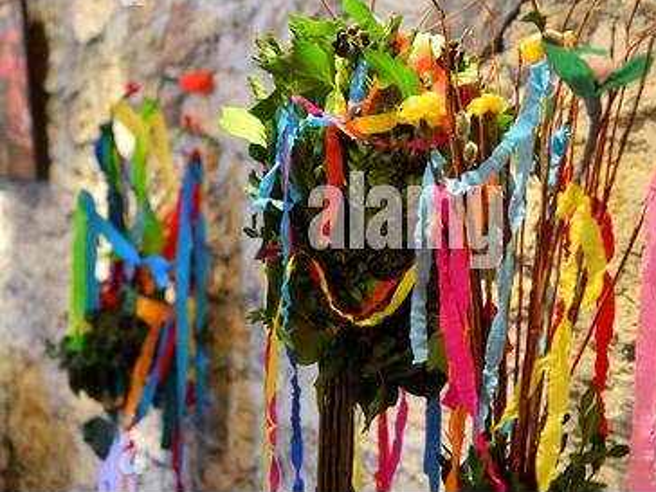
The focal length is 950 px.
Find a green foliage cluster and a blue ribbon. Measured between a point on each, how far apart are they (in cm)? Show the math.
Green foliage cluster: at (379, 166), depth ≈ 94.2 cm
Blue ribbon: at (514, 217), depth ≈ 88.1 cm
Difference across the image ≈ 13.7 cm
Depth difference = 94.2 - 88.1 = 6.1 cm
Total distance = √(difference across the image² + depth difference²) = √(13.7² + 6.1²) = 15.0 cm
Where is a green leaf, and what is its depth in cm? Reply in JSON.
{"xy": [310, 69], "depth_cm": 97.7}
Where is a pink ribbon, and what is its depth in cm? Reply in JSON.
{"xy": [649, 346], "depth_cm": 83.9}
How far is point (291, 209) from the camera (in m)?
0.978
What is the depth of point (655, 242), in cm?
83.0
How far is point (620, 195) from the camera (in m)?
1.139
